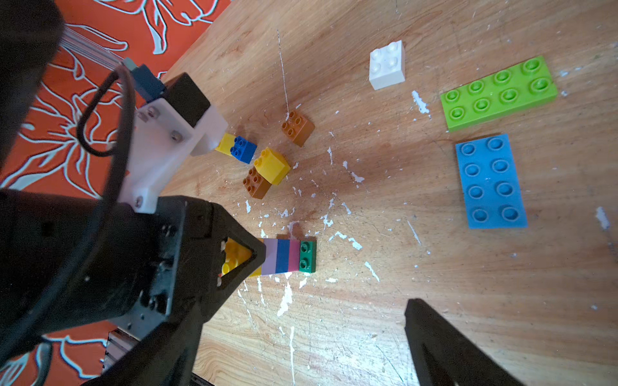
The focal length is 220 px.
1. Please tell me whether pixel (149, 241) or pixel (491, 208) is farther from the camera.
pixel (491, 208)
2. What's the depth to pixel (310, 276) (millimeters)?
246 millimeters
3. At what distance from the camera does pixel (518, 18) appear (millimeters)?
177 millimeters
